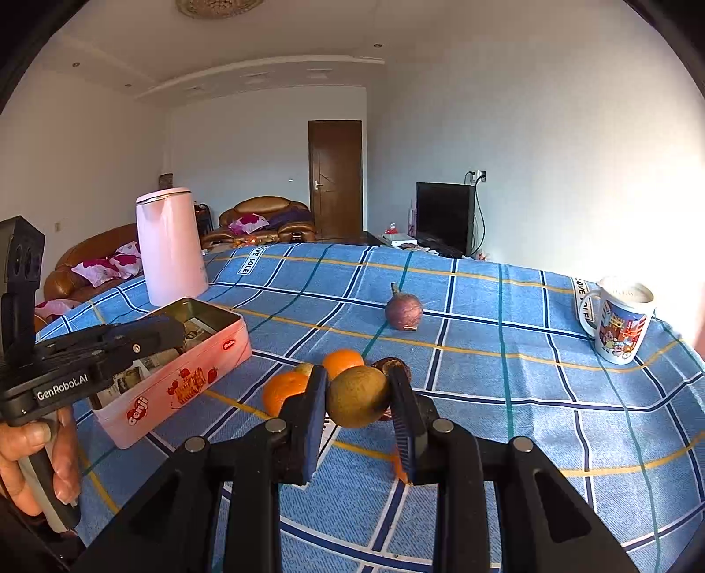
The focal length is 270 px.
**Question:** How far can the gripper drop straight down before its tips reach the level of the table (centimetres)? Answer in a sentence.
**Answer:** The tool tip's height over the table is 8.8 cm.

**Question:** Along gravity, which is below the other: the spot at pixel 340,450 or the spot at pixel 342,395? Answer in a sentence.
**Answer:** Of the spot at pixel 340,450 and the spot at pixel 342,395, the spot at pixel 340,450 is lower.

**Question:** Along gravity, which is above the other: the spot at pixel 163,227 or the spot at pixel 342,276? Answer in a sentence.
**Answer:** Of the spot at pixel 163,227 and the spot at pixel 342,276, the spot at pixel 163,227 is higher.

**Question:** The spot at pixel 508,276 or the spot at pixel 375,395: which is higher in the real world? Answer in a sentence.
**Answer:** Of the spot at pixel 508,276 and the spot at pixel 375,395, the spot at pixel 375,395 is higher.

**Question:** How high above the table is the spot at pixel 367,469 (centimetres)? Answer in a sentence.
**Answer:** Relative to the table, the height of the spot at pixel 367,469 is 0.0 cm.

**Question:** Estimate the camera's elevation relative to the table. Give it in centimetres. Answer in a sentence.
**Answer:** The camera is 17.6 cm above the table.

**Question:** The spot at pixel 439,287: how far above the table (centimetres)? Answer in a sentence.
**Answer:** Measured up from the table, the spot at pixel 439,287 is at 2.5 cm.

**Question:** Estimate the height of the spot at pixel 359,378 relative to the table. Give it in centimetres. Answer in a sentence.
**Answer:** The spot at pixel 359,378 is 10.4 cm above the table.

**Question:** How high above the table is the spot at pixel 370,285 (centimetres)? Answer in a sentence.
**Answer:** Relative to the table, the height of the spot at pixel 370,285 is 2.0 cm.

